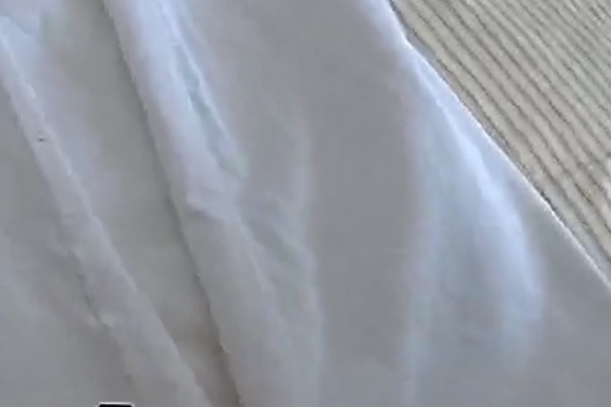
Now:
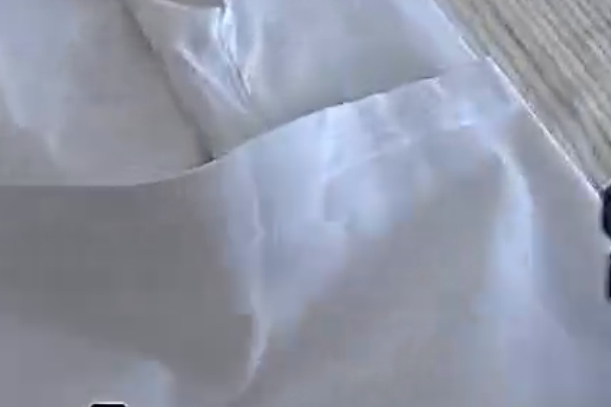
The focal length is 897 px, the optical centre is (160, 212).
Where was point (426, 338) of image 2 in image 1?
[200, 9]
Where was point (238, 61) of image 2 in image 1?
out of view
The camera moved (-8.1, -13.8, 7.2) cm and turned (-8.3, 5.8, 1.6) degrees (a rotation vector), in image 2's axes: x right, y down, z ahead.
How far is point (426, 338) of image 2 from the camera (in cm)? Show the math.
In image 1: (200, 9)
Lens distortion: too large to triangulate
Depth ≈ 20.5 cm
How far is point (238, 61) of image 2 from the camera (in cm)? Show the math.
In image 1: out of view, so can't triangulate
Depth ≈ 23.6 cm
